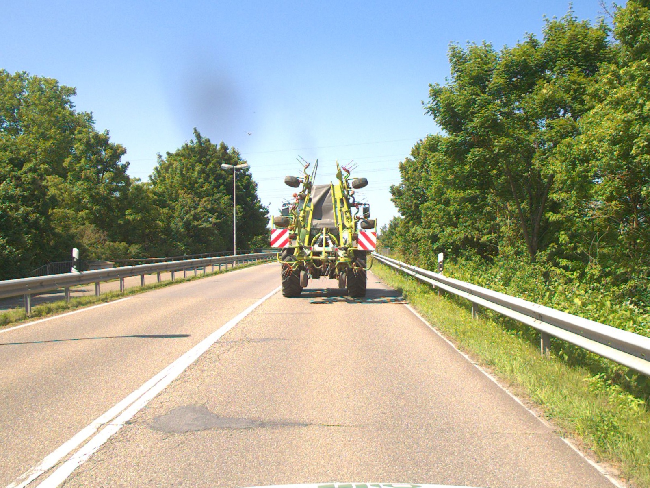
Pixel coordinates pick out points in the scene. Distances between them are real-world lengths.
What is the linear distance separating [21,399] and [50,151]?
52.2 meters

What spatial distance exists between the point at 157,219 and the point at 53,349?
40.4 metres

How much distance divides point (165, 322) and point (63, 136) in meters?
50.4

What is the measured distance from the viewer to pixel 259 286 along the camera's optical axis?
22804 millimetres

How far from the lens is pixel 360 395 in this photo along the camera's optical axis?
257 inches

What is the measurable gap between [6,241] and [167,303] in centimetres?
1092

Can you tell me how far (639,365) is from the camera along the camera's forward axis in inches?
215

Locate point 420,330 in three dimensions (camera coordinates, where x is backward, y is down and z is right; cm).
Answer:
(-1119, 140, 162)

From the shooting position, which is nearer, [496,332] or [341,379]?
[341,379]

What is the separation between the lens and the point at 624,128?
11.5 metres

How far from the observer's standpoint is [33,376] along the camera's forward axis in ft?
24.1

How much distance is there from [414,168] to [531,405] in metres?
41.0

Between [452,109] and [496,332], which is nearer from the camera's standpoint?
[496,332]

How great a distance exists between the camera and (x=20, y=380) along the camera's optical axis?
7.15 meters

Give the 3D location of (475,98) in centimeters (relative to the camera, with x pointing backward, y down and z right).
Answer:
(-2020, -428, 465)

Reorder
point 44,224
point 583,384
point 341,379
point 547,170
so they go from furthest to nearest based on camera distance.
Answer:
point 44,224
point 547,170
point 341,379
point 583,384

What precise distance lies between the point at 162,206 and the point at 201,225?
3.86m

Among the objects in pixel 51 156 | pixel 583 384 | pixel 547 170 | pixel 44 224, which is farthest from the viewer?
pixel 51 156

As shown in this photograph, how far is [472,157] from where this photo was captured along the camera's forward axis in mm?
19738

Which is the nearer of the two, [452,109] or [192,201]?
[452,109]

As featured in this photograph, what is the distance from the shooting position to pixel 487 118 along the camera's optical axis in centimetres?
1929

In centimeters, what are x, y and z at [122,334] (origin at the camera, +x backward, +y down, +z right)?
(-1066, 140, -328)

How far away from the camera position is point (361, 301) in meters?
16.8
